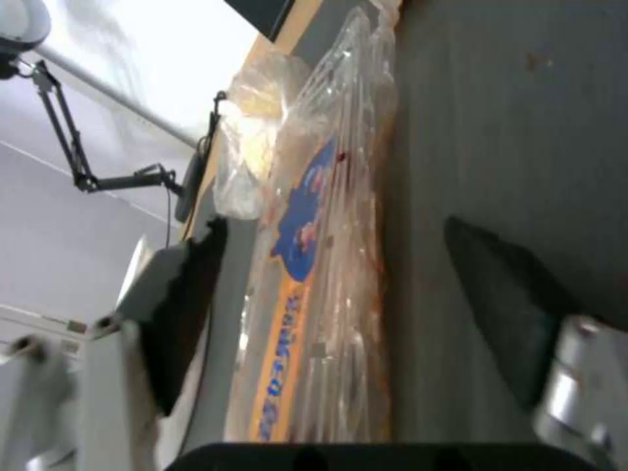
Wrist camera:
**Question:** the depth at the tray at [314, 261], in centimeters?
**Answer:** Roughly 14.1 cm.

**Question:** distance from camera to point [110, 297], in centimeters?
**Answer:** Somewhere near 105.0 cm.

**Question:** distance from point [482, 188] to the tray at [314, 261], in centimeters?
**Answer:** Close to 7.3 cm.

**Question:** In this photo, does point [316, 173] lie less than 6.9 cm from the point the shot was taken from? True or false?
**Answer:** False.

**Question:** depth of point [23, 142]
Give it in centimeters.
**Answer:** 99.8 cm.

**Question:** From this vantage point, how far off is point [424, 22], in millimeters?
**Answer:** 190 mm, roughly.

